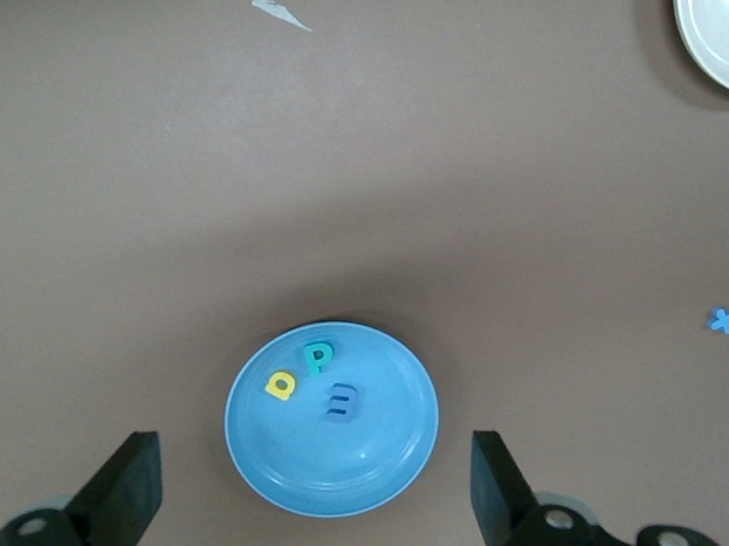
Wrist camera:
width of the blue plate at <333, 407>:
19.6 cm
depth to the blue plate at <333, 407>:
50.5 cm
